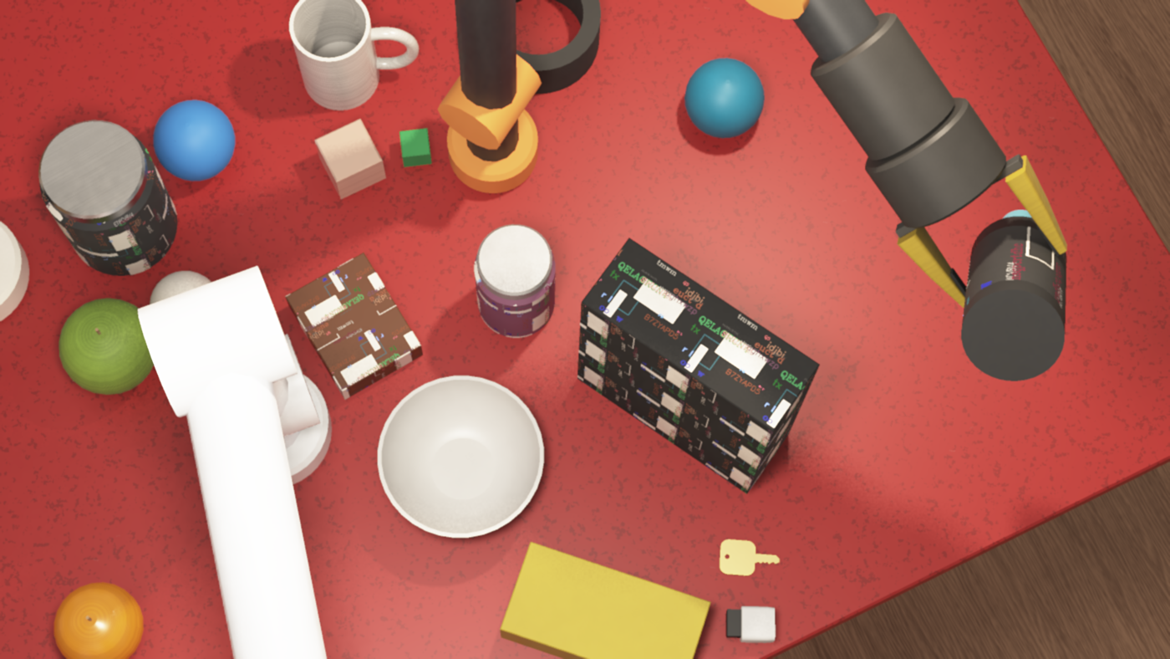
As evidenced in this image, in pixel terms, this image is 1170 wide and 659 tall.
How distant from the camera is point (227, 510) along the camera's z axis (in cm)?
127.2

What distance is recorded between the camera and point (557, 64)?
1.720 meters

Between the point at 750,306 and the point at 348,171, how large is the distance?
34.9 cm

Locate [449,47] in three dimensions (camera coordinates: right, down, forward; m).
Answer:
(-0.116, -0.242, 1.776)

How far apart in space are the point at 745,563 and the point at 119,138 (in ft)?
1.944

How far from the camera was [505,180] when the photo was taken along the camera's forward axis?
5.605 feet

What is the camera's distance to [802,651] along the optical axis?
249.2cm

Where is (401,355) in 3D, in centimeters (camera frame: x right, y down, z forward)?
(-14.7, 2.1, 166.5)

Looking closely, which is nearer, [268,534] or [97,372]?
[268,534]

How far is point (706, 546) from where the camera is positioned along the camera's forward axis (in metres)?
1.651

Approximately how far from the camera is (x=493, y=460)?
65.53 inches

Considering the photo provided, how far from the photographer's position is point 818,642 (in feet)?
8.187

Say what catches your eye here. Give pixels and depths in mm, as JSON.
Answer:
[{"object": "box", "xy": [598, 611], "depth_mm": 1592}, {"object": "block", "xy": [350, 159], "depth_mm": 1699}]

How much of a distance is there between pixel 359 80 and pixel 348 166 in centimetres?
7.5

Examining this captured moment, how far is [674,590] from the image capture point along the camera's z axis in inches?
62.93

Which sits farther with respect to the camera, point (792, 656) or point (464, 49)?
point (792, 656)

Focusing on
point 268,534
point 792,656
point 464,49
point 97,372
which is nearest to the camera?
point 268,534

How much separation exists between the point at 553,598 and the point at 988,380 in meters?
0.404
